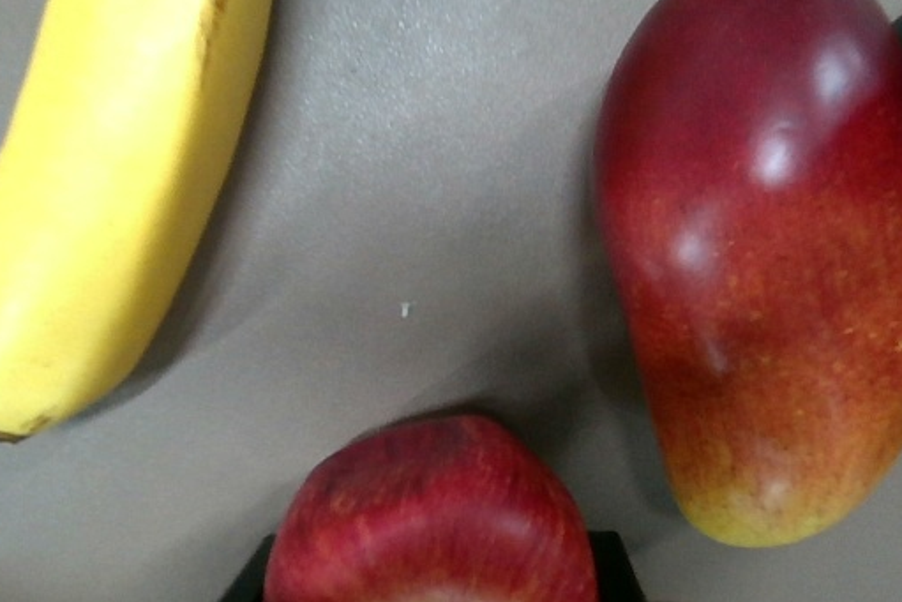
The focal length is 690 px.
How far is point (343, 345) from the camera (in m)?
0.164
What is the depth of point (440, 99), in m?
0.155
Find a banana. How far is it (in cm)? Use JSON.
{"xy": [112, 165], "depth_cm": 12.0}
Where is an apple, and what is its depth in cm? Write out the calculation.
Location: (429, 588)
Endpoints: (269, 566), (593, 566)
Size in the image = 593 − 269 = 324 px
Physical size ≈ 6.0 cm
Depth = focal length × physical size ÷ size in the image = 690 × 6.0 ÷ 324 = 12.8 cm
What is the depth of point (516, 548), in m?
0.123
